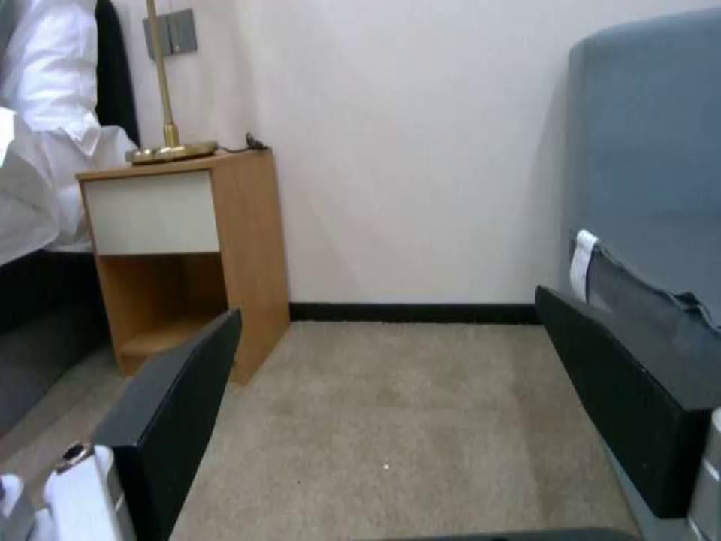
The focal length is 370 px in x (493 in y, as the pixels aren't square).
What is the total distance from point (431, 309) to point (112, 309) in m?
0.904

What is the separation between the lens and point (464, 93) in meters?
0.987

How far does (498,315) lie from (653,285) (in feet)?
2.152

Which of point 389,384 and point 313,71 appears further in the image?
point 313,71

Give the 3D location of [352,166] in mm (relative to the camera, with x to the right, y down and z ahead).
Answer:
(-22, -222, 1099)

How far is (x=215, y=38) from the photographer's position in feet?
3.638

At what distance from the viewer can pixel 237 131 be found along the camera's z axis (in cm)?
115.5

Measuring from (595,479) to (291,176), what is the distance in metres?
0.940

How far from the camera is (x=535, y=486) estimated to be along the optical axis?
62.5cm

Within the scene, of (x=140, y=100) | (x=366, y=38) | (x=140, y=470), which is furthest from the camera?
(x=140, y=100)

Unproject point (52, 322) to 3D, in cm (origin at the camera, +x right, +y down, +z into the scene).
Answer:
(-86.3, 11.9, 103.2)

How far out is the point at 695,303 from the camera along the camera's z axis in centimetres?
38.2

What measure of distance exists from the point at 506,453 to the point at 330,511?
33.5cm

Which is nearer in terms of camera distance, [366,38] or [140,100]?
[366,38]

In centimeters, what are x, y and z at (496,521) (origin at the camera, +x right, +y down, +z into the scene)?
(21.6, 30.2, 58.0)

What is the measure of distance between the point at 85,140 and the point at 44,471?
0.644 meters

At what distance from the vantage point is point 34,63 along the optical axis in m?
0.993

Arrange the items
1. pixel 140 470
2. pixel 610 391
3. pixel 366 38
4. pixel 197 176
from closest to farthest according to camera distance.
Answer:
pixel 140 470, pixel 610 391, pixel 197 176, pixel 366 38

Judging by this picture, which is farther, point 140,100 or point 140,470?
point 140,100

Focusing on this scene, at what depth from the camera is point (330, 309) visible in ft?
3.973

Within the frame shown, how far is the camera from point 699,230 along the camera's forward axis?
2.009 feet

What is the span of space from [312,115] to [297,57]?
12.7 cm

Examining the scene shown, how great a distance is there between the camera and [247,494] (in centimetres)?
67.0
